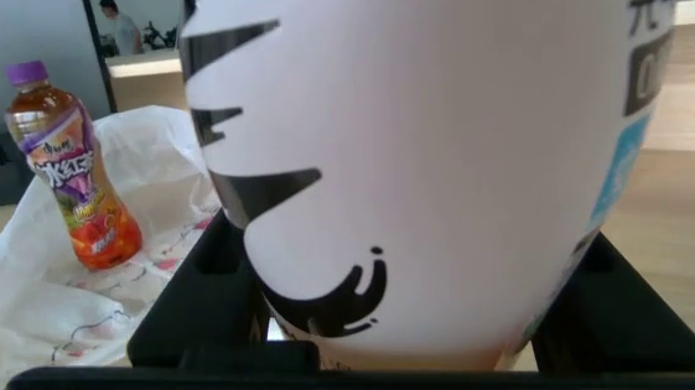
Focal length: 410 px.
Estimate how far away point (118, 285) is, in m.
0.423
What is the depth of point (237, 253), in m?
0.089
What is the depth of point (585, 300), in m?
0.075
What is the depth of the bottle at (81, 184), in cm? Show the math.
Real size ~ 22.8 cm
Endpoints: (17, 64), (123, 262)
Size in the image = sqrt((123 - 17)**2 + (262 - 64)**2) = 225 px
Distance = focal length * real size / size in the image = 410 * 22.8 / 225 = 41.5 cm
